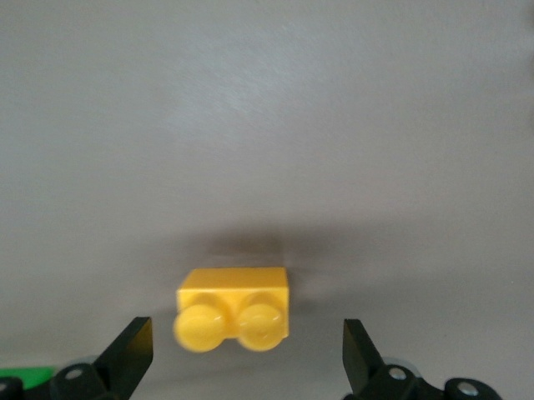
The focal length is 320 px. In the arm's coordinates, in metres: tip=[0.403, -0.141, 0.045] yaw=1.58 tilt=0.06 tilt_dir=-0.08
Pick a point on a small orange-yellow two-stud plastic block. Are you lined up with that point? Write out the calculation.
Small orange-yellow two-stud plastic block: pixel (225, 303)
Spot straight below the gripper: (250, 318)
Gap right in the image ≈ -0.014 m
Gap up in the image ≈ 0.002 m
Image right, in the arm's axes = (cos(yaw), sin(yaw)) = (cos(1.58), sin(1.58)) = (-0.009, 1.000)
Image up, in the arm's axes = (-sin(yaw), cos(yaw)) = (-1.000, -0.009)
Move = gap right × image right + gap up × image up = -0.014 × (-0.009, 1.000) + 0.002 × (-1.000, -0.009) = (-0.002, -0.014) m
New position = tip + move = (0.403, -0.141) + (-0.002, -0.014) = (0.401, -0.155) m
Length of the move = √((-0.002)² + (-0.014)²) = 0.014 m
Lined up (within 0.02 m)? 0.014 < 0.02, so yes
